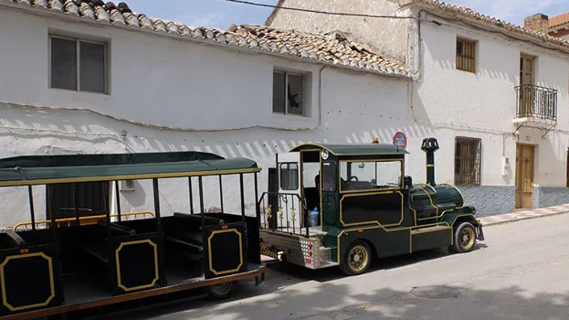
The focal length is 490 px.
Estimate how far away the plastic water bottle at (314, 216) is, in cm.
842.2
